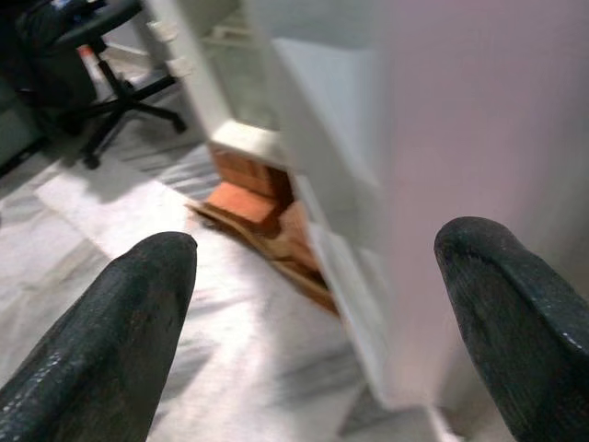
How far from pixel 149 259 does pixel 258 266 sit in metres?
0.87

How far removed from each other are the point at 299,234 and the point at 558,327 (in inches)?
28.44

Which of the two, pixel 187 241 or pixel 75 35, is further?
pixel 75 35

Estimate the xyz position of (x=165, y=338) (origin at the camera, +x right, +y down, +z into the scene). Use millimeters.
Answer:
(-27, 26, 79)

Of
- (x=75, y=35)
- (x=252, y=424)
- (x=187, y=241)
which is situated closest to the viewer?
(x=187, y=241)

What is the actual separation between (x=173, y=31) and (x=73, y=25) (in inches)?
19.72

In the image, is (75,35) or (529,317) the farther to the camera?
(75,35)

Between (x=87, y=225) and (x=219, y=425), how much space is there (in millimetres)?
771

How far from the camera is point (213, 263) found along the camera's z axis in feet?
3.17

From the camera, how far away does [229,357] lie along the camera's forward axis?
81.2 centimetres

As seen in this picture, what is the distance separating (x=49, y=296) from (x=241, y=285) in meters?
0.55

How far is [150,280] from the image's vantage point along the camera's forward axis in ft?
0.24

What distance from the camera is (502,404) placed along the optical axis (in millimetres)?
75

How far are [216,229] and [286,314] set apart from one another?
0.33m

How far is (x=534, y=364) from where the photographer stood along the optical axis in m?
0.06

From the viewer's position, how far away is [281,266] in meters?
0.88

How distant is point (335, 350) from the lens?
789 millimetres

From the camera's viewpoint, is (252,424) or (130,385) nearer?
(130,385)

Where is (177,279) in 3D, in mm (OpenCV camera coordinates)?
(-26, 14, 83)

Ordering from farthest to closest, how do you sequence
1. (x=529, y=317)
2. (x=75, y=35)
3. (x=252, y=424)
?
(x=75, y=35)
(x=252, y=424)
(x=529, y=317)

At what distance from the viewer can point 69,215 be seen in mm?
1223

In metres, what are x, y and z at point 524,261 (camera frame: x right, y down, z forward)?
(0.044, 0.009, 0.071)

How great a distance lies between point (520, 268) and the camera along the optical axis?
7.0 centimetres
